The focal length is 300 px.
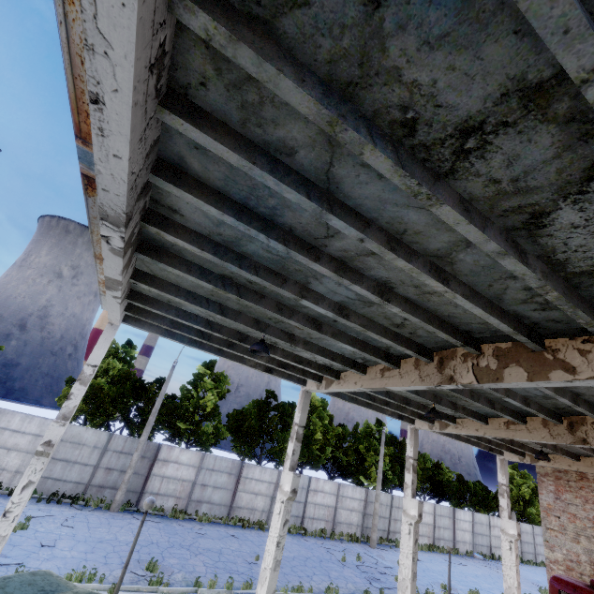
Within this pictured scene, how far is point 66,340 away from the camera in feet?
241

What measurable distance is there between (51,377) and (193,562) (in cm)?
7532

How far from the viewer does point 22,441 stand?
16.6m

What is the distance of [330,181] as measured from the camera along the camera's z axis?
11.2 feet

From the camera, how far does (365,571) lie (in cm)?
1789

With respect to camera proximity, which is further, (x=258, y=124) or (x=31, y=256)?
(x=31, y=256)

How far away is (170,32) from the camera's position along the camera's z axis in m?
2.24

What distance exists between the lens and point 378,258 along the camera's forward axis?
4543 mm

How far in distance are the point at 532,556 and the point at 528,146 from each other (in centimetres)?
5210

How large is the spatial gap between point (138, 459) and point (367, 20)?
22.4 metres

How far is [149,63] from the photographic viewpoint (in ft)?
7.02

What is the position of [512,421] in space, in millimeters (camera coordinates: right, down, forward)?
(7537, 4328, 10485)

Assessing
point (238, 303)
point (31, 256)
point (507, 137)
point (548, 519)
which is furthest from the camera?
point (31, 256)

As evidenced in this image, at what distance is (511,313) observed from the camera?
4971 mm

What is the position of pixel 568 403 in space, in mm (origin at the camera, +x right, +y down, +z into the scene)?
(6921, 2710, 7670)

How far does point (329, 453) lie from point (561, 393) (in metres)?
26.7

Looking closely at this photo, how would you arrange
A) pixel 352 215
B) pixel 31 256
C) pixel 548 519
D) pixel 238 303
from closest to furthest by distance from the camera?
pixel 352 215 < pixel 238 303 < pixel 548 519 < pixel 31 256

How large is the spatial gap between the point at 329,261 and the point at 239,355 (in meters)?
6.76

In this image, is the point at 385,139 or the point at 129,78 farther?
the point at 385,139

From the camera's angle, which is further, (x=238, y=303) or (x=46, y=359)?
(x=46, y=359)

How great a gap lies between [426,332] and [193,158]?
5507 mm

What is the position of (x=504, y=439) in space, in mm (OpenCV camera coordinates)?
(9255, 6366, 13397)

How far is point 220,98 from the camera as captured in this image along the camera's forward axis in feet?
9.30
